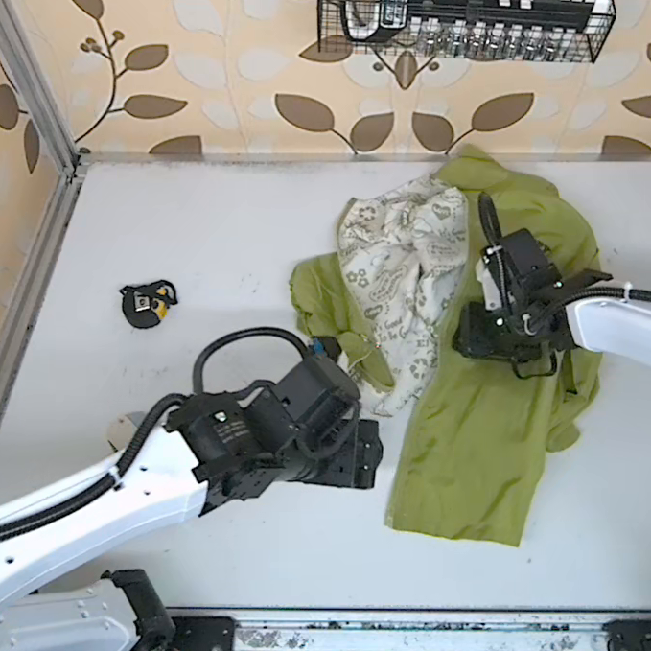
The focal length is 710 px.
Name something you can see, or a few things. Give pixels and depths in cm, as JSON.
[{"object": "black socket set rail", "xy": [466, 11], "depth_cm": 86.0}]
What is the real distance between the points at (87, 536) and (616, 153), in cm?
107.1
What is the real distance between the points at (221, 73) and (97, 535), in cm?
79.4
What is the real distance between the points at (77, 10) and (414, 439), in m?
0.783
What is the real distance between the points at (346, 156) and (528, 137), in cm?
32.0
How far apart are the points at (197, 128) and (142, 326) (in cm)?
37.6
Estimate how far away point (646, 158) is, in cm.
126.7
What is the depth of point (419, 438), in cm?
91.1
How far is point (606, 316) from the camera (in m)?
0.649
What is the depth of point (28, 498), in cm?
47.8
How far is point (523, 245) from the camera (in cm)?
78.5
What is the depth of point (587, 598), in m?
0.797
